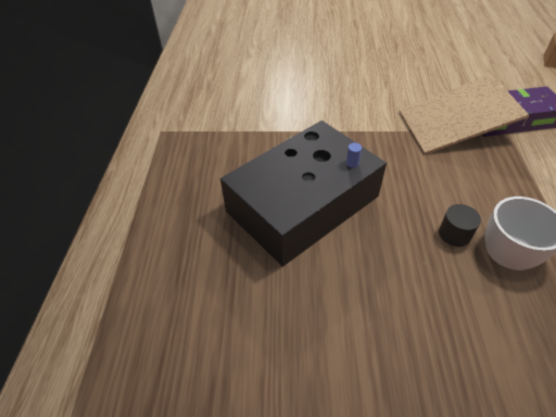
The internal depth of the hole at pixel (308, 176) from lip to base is 0.4 cm.
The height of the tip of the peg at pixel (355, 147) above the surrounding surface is 2.1 cm.
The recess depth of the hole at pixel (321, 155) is 1.0 cm.
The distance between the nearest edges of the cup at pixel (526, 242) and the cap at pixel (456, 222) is 0.6 cm.
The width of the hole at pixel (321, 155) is 1.9 cm.
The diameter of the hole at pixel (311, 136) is 1.6 cm.
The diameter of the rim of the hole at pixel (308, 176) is 1.3 cm.
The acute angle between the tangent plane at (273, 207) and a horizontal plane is 0 deg.
